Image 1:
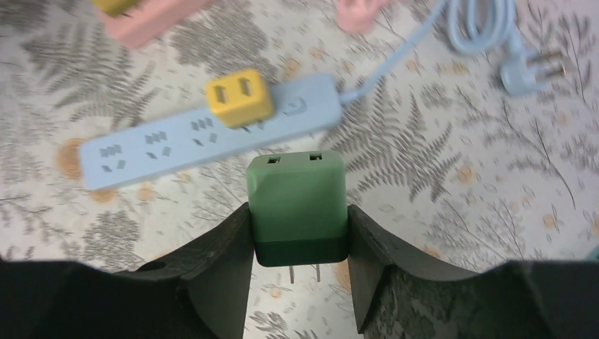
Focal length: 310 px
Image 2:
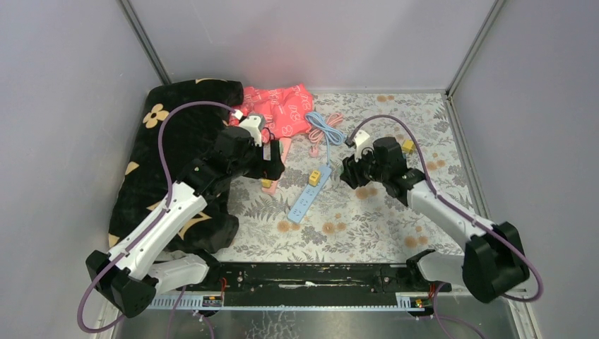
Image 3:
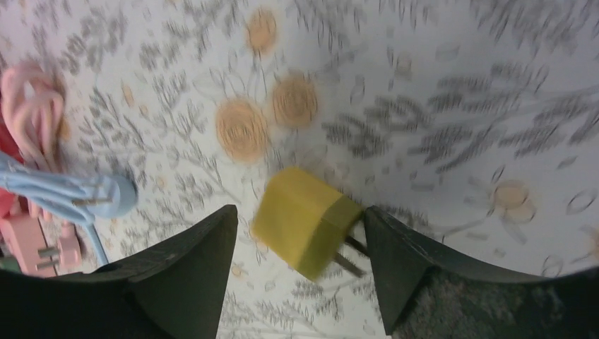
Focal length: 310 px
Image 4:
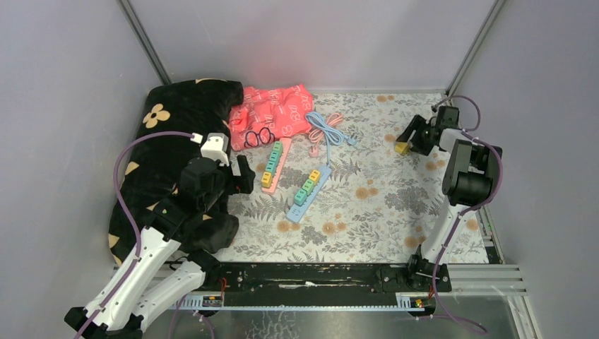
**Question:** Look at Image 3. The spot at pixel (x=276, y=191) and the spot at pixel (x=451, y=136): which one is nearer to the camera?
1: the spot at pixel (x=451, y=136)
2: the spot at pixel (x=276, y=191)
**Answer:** 1

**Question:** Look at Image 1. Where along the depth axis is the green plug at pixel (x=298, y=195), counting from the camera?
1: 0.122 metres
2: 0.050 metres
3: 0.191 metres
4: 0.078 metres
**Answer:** 1

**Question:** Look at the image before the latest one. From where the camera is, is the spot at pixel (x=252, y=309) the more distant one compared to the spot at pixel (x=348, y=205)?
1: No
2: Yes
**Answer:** 2

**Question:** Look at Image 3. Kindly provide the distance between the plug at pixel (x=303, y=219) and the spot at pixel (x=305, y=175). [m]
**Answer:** 0.025 metres

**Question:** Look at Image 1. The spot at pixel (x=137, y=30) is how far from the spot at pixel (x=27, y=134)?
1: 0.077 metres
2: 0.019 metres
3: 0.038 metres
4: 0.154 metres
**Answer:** 4

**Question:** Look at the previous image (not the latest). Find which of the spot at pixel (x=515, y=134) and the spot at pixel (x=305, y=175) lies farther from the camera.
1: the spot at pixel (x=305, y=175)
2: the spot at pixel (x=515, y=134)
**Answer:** 1

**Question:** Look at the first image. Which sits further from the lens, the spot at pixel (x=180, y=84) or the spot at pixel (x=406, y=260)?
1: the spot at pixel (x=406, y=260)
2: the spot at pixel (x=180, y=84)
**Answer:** 2

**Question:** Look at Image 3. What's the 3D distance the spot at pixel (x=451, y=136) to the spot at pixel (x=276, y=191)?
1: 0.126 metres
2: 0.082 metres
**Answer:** 2

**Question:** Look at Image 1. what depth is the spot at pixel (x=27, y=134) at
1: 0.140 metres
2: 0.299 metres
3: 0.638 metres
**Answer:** 2

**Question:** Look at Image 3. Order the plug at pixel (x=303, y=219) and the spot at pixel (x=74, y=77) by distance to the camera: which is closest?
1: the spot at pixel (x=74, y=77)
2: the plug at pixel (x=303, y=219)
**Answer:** 2

